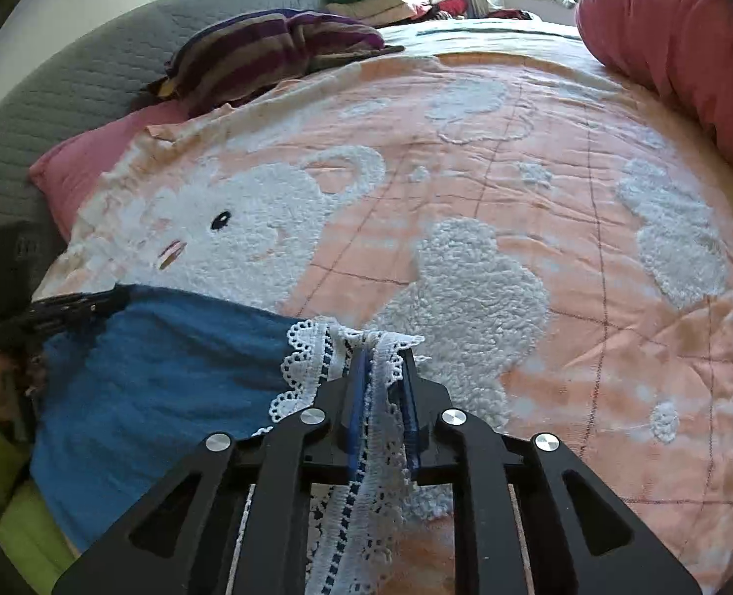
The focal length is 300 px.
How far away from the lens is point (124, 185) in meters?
0.476

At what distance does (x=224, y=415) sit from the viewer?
4.96 inches

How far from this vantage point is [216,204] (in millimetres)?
294

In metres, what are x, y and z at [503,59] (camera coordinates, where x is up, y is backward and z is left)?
(0.388, -0.346, -0.222)

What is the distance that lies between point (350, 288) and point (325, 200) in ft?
0.324

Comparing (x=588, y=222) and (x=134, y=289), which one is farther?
(x=134, y=289)

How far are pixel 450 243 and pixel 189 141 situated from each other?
0.593 m

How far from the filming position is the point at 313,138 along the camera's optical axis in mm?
317

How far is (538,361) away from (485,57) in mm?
507

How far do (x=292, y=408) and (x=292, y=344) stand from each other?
0.094 feet

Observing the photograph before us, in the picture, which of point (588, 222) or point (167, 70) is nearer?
point (588, 222)

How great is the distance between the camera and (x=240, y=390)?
132mm

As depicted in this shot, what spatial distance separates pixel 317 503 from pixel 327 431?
0.138 ft

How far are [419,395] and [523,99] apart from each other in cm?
34.7

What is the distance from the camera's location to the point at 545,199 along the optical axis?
166 millimetres

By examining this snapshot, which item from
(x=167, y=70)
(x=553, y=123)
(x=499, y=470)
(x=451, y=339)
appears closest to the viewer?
(x=499, y=470)

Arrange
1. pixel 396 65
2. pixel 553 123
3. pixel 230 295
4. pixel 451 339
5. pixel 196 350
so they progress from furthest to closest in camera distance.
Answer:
pixel 396 65 > pixel 553 123 > pixel 230 295 > pixel 196 350 > pixel 451 339

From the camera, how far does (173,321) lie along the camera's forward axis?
0.171 metres

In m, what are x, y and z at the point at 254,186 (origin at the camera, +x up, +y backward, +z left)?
(0.114, -0.286, 0.116)

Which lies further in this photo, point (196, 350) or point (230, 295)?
point (230, 295)

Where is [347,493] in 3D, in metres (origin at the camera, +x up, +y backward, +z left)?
(-0.071, -0.094, 0.007)

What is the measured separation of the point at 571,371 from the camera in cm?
10.3

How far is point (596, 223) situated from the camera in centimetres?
14.2
